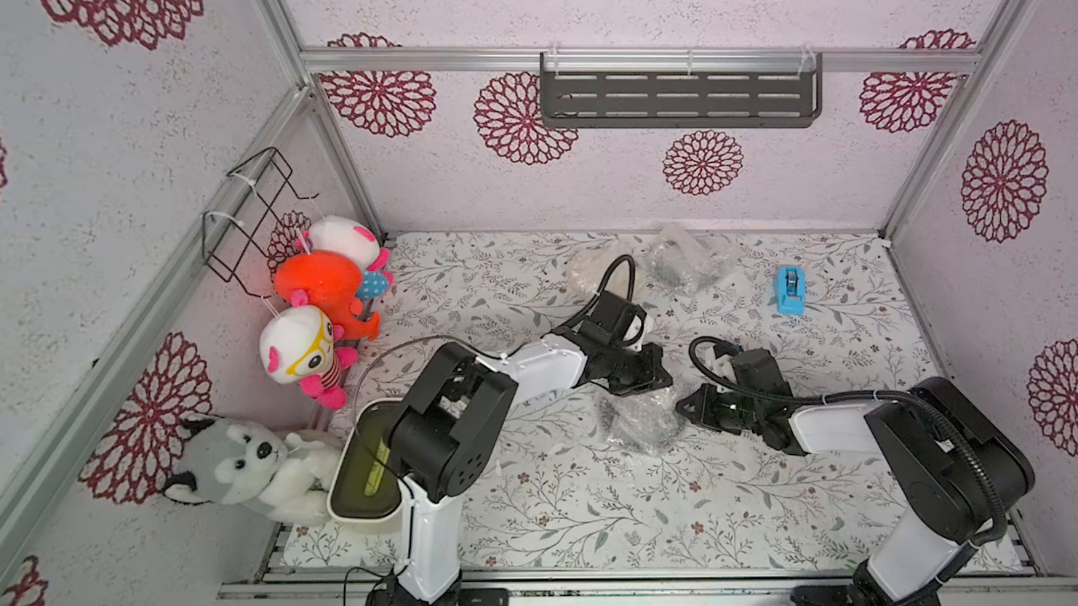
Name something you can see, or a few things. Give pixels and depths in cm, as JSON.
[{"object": "blue tape dispenser", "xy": [791, 283], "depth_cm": 109.8}, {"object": "white pink plush toy", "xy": [349, 237], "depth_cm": 96.3}, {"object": "white plush doll yellow glasses", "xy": [297, 345], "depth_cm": 81.6}, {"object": "red orange plush toy", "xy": [325, 280], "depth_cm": 90.4}, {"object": "grey husky plush toy", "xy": [289, 479], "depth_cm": 77.9}]
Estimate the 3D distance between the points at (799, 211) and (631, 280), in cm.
56.4
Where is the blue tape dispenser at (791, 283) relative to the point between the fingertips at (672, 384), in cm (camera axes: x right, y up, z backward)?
26.1, 17.6, -16.5
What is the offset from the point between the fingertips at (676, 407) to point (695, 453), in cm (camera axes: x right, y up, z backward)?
2.7, -6.8, 3.7
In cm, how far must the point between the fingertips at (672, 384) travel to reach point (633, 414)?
8.8
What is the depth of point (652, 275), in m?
1.15
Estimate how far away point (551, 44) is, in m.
0.93
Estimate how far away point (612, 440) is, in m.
0.90
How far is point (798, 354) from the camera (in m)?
1.04
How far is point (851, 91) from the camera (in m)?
1.02
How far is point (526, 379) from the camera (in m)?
0.60
